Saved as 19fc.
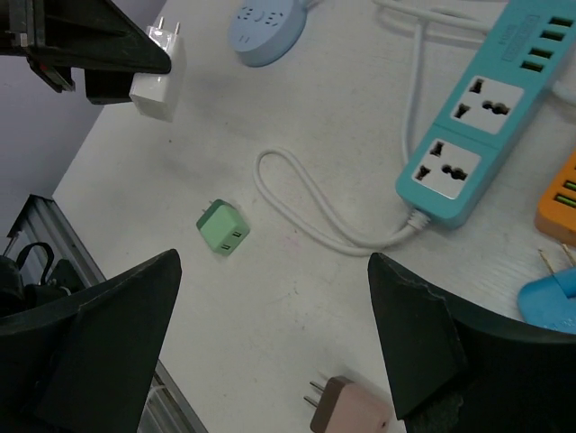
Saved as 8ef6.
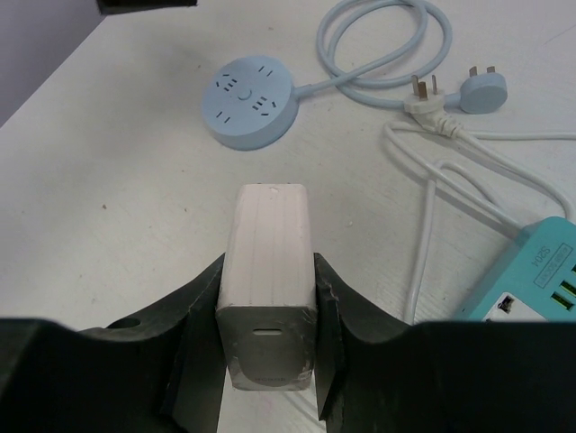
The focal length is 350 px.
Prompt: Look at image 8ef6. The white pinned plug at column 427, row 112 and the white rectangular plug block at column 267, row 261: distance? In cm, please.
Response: Around 25.3 centimeters.

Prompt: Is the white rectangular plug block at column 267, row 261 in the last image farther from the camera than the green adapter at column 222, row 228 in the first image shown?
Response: Nope.

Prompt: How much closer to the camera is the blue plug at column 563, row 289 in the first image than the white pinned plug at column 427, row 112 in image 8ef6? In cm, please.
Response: 9.4 centimeters.

